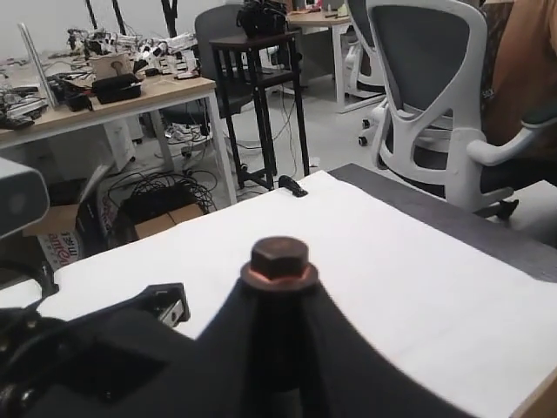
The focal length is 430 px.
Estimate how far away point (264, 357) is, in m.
0.10
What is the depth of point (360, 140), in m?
2.87
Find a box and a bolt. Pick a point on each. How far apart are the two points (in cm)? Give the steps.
Box: at (68, 234), depth ≈ 184.1 cm
Bolt: at (279, 257), depth ≈ 10.4 cm
Gap in the image plane ≈ 91.6 cm
Depth gap = 184.1 - 10.4 = 173.7 cm
Distance = sqrt(gap in the image plane^2 + depth gap^2) = sqrt(91.6^2 + 173.7^2) = 196.4 cm
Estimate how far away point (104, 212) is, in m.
1.92
